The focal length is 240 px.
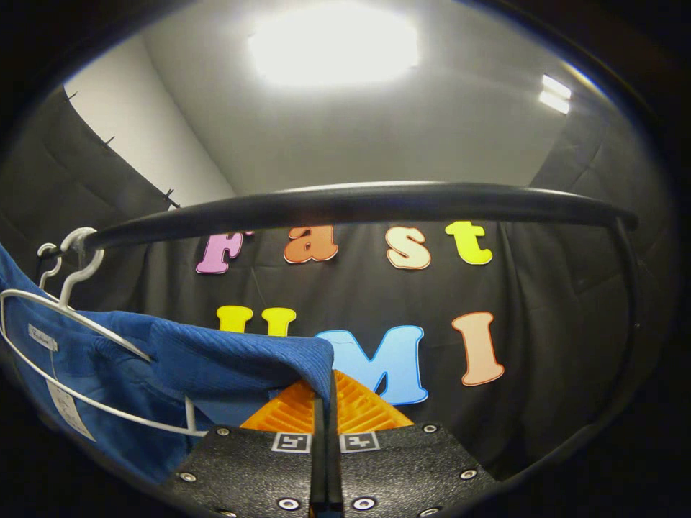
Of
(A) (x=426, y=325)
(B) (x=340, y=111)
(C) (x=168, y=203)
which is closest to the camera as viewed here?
(A) (x=426, y=325)

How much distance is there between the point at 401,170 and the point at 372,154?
1.178 feet

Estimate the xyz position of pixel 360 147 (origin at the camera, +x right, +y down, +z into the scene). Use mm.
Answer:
(156, -1169, 1896)

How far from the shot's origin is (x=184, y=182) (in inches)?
62.23

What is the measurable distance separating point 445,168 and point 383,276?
1.86m

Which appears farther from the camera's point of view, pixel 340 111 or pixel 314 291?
pixel 340 111

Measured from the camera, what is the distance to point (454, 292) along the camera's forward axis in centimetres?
76.1

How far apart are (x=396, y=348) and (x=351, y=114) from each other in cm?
190.7

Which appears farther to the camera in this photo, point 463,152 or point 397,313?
point 463,152

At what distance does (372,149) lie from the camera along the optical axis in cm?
190.9

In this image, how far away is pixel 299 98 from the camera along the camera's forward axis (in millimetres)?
1400

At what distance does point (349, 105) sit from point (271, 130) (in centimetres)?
73.8

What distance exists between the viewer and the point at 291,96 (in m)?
1.37

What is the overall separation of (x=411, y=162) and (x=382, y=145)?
0.35 meters

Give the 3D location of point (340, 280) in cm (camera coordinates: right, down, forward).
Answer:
(-1.6, 8.8, 80.8)

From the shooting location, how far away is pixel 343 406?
93 mm

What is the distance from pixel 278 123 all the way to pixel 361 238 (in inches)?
61.64

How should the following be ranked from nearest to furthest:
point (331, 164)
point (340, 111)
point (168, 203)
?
1. point (168, 203)
2. point (340, 111)
3. point (331, 164)

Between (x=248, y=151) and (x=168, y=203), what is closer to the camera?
(x=168, y=203)

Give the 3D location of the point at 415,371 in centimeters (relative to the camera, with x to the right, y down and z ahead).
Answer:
(22.1, 38.4, 60.1)

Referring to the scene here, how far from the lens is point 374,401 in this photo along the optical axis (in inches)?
3.79

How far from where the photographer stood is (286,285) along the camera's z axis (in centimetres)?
80.1

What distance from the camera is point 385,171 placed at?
7.078 ft
